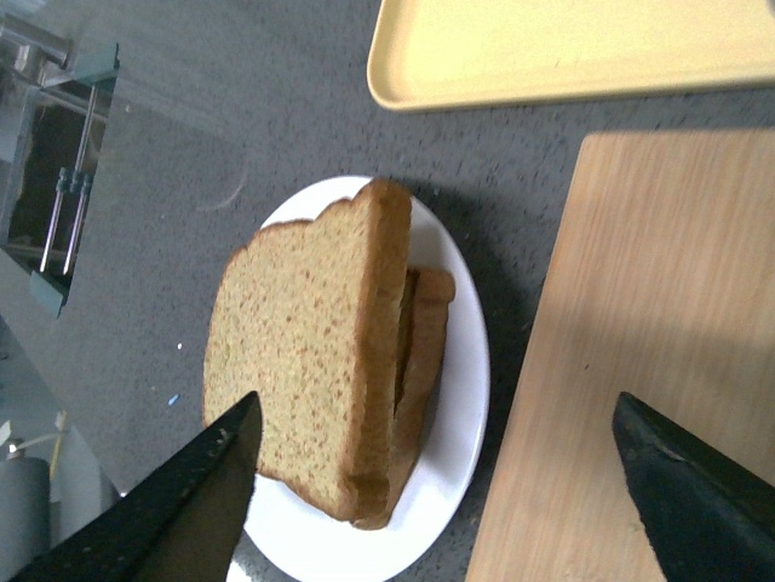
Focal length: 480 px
pre-approach gripper alignment for the plate near (316, 548) = 42 millimetres left and 148 millimetres down.
fingers to the plate near (316, 548) forward along the gripper's axis = 62 millimetres.
